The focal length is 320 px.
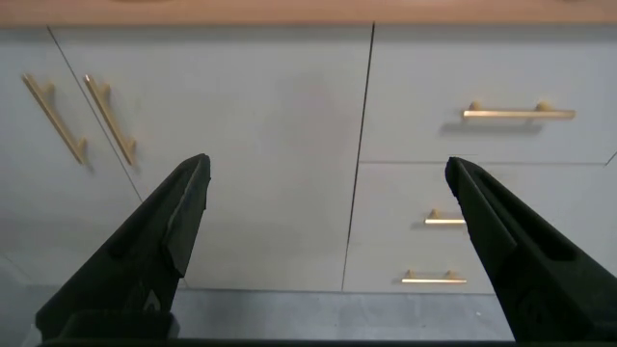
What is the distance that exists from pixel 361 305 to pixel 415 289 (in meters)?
0.151

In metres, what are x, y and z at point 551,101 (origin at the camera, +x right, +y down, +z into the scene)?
(0.317, -0.091, 0.405)

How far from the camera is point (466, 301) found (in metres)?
0.812

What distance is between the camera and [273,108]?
0.411 meters

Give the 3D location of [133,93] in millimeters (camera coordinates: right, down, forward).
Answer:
(-223, -101, 401)

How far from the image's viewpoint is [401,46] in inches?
13.90

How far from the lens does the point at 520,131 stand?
437 millimetres

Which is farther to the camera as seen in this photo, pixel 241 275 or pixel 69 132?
pixel 241 275

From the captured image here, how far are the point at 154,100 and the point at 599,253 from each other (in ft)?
2.831

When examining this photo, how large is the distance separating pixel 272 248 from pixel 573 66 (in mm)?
554

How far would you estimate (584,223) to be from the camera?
571 millimetres

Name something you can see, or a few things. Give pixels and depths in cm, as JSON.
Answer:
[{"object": "drawers", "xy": [482, 87], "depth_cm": 39.0}]

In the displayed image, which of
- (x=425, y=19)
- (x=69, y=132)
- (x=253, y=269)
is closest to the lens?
(x=425, y=19)

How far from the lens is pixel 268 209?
55.8cm

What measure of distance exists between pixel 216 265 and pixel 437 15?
0.640m

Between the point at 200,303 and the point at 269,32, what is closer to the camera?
the point at 269,32

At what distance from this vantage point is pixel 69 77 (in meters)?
0.387

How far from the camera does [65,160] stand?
1.594ft
